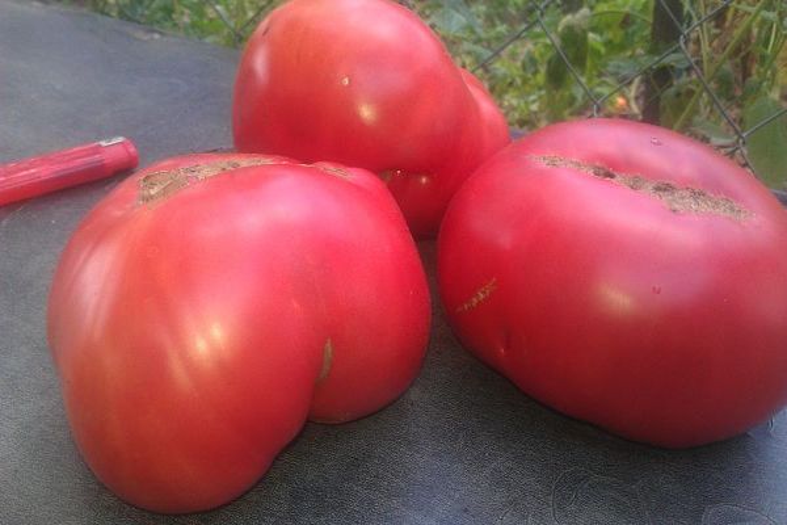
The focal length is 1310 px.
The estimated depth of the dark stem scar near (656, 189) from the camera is 421 millimeters.
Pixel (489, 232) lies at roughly 430 millimeters from the camera.
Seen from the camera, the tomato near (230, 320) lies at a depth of 376 millimeters.
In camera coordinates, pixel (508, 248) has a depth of 422 millimeters.
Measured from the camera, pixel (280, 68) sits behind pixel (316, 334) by 64 millimeters.
